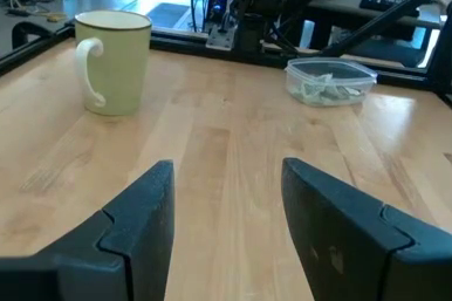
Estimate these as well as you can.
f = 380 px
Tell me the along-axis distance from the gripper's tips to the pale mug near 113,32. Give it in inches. 13.4in.
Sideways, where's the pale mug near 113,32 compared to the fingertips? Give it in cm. Looks like 10.0cm left.
